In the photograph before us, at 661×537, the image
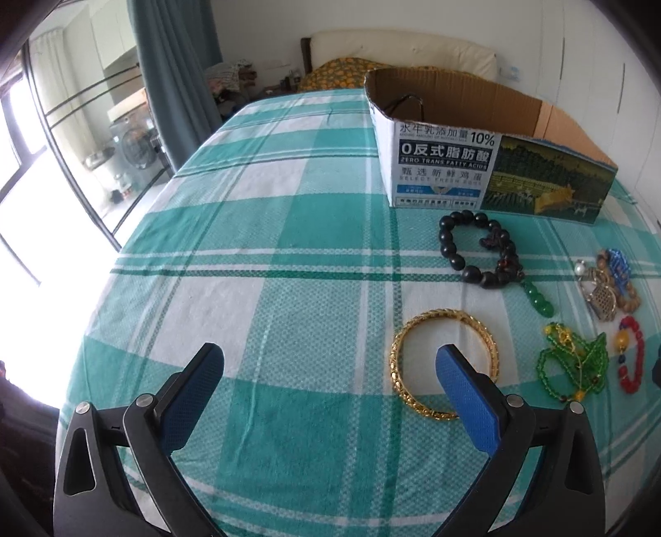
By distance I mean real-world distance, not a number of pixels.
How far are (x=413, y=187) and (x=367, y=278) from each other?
8.8 centimetres

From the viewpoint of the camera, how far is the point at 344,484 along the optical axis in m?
0.094

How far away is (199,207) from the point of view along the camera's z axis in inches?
9.79

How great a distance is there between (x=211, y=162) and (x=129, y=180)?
249.3cm

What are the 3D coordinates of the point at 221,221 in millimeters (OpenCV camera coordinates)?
(-102, -50, 226)

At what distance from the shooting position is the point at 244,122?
42.5cm

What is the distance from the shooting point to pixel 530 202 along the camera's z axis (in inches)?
7.03

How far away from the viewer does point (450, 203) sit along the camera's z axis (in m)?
0.199

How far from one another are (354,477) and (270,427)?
0.051m

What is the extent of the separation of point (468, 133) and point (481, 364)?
0.514ft

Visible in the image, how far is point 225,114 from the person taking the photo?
160.5cm

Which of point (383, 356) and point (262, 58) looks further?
point (262, 58)

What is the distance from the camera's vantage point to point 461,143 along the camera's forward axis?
6.01 inches

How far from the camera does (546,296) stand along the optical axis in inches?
5.52

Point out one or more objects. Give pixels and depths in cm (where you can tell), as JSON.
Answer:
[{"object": "green bead strand", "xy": [574, 368]}, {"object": "red bead bracelet", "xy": [632, 359]}, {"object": "gold bangle", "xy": [396, 364]}, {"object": "open cardboard box", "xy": [496, 165], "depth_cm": 16.0}, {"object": "black bead bracelet", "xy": [475, 248]}]

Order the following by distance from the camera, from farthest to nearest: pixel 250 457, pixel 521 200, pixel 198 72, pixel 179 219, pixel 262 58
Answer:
pixel 262 58 → pixel 198 72 → pixel 179 219 → pixel 521 200 → pixel 250 457

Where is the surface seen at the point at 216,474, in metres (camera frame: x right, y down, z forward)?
(-0.061, 0.111, 0.098)

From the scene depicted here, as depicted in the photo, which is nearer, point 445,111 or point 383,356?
point 383,356
